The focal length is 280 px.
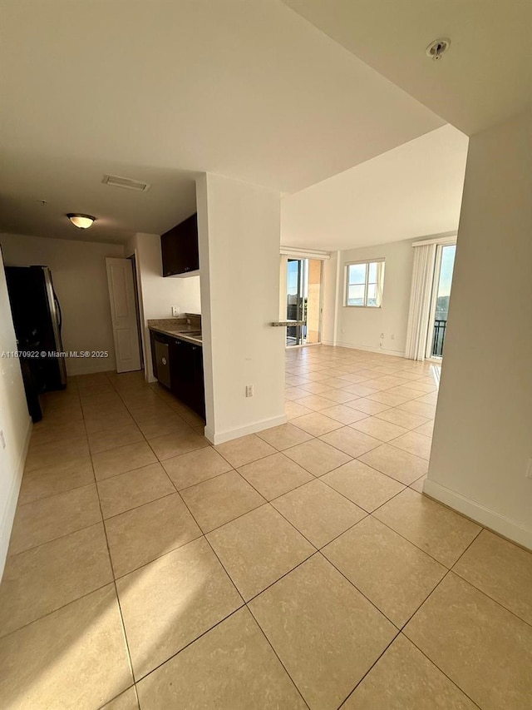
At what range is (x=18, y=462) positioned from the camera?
2135 millimetres

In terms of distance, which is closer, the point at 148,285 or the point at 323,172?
the point at 323,172

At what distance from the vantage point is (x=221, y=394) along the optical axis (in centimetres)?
256

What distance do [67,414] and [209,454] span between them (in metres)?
2.03

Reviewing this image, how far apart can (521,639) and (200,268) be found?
2.75 metres

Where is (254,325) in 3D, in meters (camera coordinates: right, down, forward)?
(-0.10, -0.27, 2.65)

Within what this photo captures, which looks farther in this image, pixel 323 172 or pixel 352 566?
pixel 323 172

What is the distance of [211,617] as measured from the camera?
1.19 meters

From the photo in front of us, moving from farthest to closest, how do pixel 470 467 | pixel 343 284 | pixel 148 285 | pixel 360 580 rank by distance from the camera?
pixel 343 284
pixel 148 285
pixel 470 467
pixel 360 580

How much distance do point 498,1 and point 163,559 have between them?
2.52 meters

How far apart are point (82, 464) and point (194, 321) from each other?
2.54 m

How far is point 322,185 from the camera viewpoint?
3.00m

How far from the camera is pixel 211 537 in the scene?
1.59 metres

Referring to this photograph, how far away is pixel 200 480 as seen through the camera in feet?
6.85

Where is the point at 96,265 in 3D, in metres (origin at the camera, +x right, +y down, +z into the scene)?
(-3.02, -1.59, 5.07)

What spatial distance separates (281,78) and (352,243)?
5.63 m

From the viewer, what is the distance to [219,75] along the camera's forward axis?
1250 millimetres

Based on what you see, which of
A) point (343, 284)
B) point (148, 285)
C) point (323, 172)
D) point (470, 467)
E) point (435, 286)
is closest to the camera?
point (470, 467)

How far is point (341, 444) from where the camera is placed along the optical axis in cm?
260

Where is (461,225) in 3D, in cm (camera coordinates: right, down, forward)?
(112, -74, 162)

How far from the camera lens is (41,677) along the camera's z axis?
3.28ft

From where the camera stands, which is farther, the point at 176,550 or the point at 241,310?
the point at 241,310

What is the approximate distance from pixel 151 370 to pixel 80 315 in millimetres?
1811
